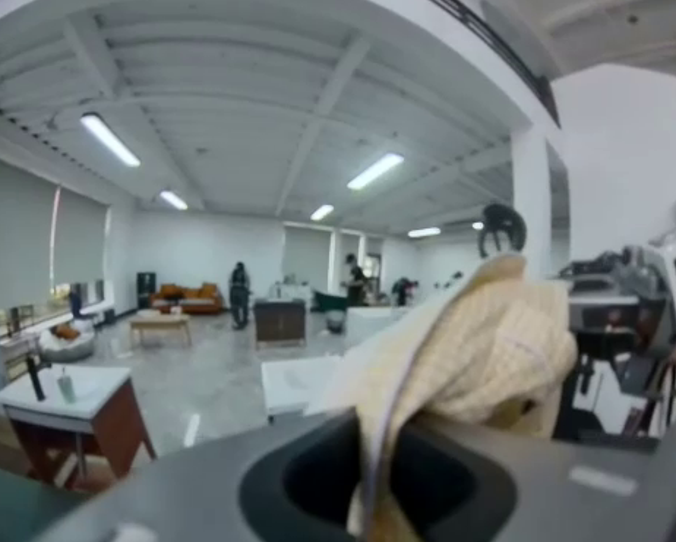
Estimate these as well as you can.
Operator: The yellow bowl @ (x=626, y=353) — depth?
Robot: I'd need a view that shows the yellow bowl, and this one doesn't.
Operator: Locate the hall and estimate the distance from the camera (m).
Robot: (x=237, y=290), 4.2 m
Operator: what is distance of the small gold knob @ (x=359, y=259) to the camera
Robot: I don't see the small gold knob anywhere in the frame.
